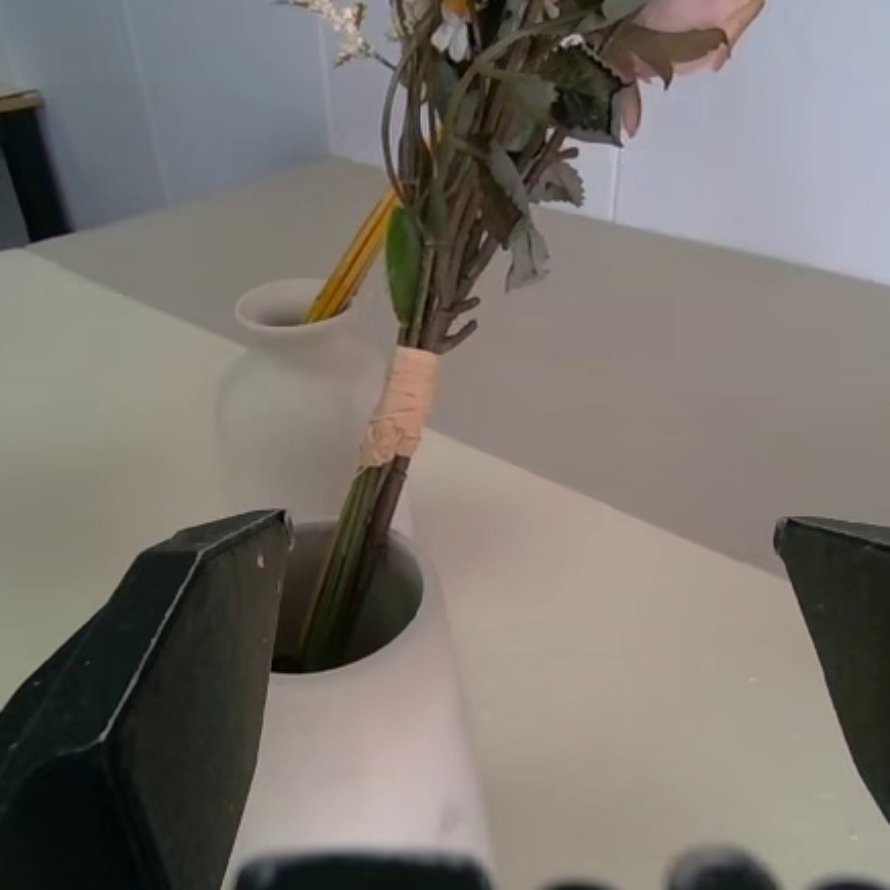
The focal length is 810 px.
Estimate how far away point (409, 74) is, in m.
0.169
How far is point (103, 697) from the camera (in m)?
0.061
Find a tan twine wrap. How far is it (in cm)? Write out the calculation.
Pixel: (392, 435)
Edges: (383, 465), (421, 349)
Apparent size = sqrt((421 - 383)^2 + (465 - 349)^2) = 122 px
Actual size ≈ 2.9 cm
Depth = focal length * actual size / apparent size = 810 * 2.9 / 122 = 19.3 cm
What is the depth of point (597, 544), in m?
0.410
